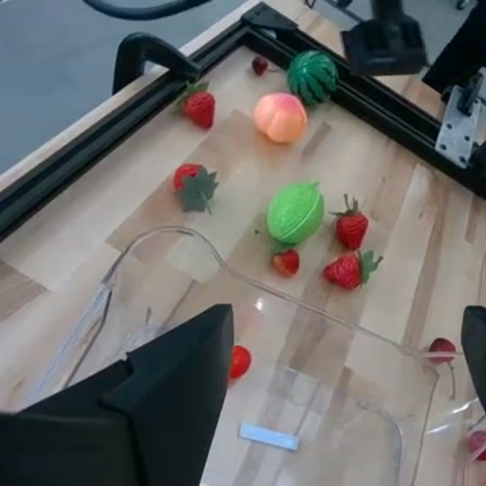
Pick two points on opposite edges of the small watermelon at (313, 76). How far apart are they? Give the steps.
Real size ≈ 5.7 cm
Edge pixels: (293, 59), (331, 92)
Apparent size = sqrt((331 - 293)^2 + (92 - 59)^2) = 50 px
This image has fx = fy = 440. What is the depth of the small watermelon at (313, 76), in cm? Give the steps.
Distance = focal length * real size / apparent size = 440 * 5.7 / 50 = 50.2 cm
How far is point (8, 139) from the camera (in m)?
1.288
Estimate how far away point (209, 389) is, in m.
0.086
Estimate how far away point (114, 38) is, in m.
1.694
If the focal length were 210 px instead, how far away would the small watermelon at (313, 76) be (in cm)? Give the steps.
Distance = focal length * real size / apparent size = 210 * 5.7 / 50 = 23.9 cm
